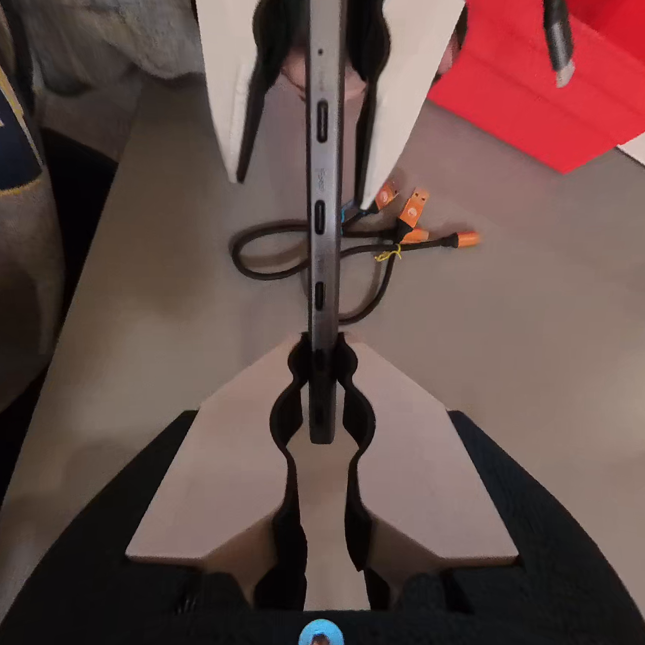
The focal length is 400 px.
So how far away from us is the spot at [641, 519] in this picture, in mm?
322 mm.
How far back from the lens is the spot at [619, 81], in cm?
29 cm.
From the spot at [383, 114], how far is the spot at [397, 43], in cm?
2 cm.
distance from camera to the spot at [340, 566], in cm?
24 cm.
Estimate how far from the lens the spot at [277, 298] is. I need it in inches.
11 in.
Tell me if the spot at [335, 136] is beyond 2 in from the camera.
Yes.
